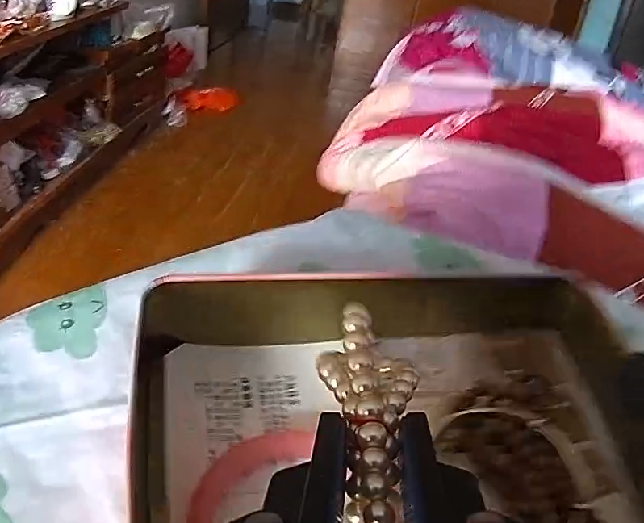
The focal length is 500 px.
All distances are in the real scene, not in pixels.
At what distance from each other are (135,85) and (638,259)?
167.4cm

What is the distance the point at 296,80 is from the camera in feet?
8.744

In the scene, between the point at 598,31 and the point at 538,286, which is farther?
the point at 598,31

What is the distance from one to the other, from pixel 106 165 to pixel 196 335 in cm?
154.1

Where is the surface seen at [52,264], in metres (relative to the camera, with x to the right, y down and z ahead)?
(-0.701, -0.005, 1.156)

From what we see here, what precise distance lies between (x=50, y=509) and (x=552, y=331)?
245mm

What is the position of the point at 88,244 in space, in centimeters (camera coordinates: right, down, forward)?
(-63.3, -5.6, 124.0)

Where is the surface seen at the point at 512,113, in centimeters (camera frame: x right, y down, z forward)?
(29.0, -23.4, 70.6)

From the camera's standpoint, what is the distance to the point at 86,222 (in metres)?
1.317

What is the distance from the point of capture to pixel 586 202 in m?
0.476

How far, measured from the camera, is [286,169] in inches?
68.70

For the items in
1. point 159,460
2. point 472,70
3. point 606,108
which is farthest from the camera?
point 472,70

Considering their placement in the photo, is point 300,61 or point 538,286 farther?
point 300,61

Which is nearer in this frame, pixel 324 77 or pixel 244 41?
pixel 324 77

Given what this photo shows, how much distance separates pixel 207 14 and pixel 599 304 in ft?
10.139

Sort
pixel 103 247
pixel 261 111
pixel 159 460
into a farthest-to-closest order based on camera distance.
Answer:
pixel 261 111
pixel 103 247
pixel 159 460

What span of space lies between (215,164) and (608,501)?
1.667 meters

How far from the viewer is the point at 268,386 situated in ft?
0.663

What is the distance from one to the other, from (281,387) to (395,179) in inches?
16.44

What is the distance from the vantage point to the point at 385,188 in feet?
1.947

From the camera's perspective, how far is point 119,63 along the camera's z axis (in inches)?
57.39

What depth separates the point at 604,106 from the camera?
0.680m

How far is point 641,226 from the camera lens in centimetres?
48.3
